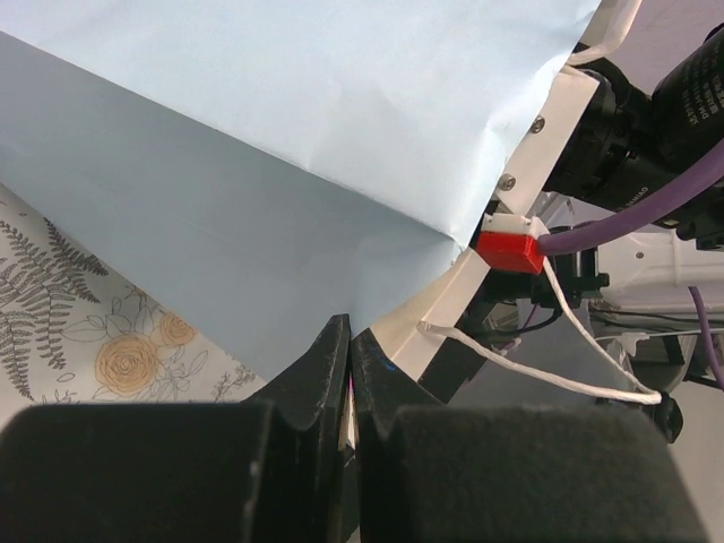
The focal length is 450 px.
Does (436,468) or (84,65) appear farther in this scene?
(84,65)

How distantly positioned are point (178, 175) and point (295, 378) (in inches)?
3.91

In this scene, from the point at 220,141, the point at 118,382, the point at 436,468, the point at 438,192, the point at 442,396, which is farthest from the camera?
the point at 442,396

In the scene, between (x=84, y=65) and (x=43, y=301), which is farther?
(x=43, y=301)

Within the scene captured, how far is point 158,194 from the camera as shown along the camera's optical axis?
0.554ft

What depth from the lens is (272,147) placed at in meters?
0.127

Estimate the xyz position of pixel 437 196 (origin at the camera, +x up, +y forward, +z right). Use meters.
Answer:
(0.020, 0.112, 0.021)

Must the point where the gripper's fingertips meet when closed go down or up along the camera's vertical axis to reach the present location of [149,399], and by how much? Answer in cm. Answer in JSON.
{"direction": "down", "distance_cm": 6.7}

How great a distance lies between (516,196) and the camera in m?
0.151

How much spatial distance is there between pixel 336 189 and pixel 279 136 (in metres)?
0.024

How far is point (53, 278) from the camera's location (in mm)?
273

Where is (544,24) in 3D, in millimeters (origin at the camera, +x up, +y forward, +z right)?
(75, 131, 57)

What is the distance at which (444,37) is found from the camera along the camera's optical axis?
0.129 meters

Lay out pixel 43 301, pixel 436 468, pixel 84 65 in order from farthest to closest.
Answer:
pixel 43 301 > pixel 84 65 > pixel 436 468

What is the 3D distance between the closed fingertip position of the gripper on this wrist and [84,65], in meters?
0.132

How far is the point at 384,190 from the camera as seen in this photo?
116 millimetres

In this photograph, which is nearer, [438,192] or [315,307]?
[438,192]

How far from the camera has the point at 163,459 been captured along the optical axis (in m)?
0.031

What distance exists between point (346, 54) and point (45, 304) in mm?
247

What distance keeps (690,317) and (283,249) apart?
0.785 metres

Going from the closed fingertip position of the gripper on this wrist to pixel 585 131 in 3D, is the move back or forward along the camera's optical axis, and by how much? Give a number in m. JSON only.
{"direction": "forward", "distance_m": 0.051}

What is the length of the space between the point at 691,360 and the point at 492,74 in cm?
118.6

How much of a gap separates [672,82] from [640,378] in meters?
1.032

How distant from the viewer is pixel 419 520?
1.16 inches

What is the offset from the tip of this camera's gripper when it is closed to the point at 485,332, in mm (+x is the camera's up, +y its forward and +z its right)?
(-53, 406, 168)

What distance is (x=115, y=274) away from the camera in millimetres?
296

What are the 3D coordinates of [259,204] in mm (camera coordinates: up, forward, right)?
(23, 141, -30)
